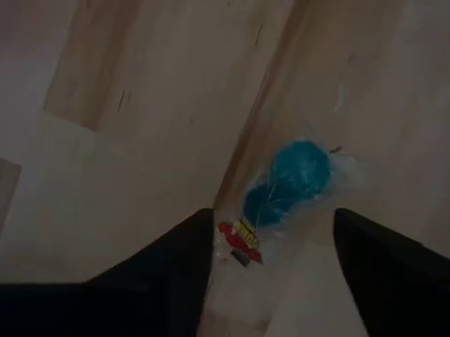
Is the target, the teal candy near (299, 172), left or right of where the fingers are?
For the teal candy near (299, 172), it's right.

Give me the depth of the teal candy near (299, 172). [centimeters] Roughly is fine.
That's 13 cm.

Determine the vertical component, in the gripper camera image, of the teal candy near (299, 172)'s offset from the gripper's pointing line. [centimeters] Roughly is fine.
Shift 1 cm up to line up.

